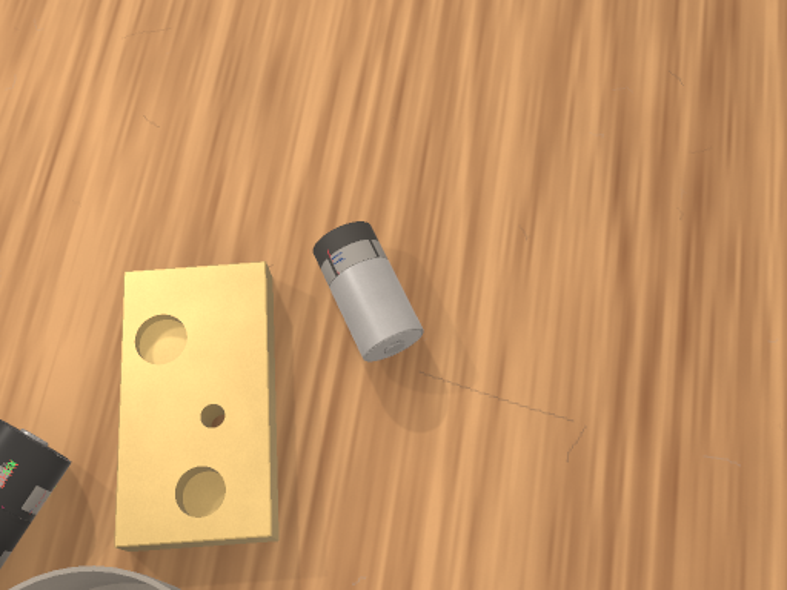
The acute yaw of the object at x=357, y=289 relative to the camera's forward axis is 21 degrees.
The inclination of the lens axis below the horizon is 70 degrees.
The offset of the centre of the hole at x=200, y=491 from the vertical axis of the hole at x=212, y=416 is 1 in.
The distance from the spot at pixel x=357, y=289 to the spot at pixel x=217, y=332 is 2 in.
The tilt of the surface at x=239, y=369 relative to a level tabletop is 0 degrees.
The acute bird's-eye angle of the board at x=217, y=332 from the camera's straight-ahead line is 1 degree.
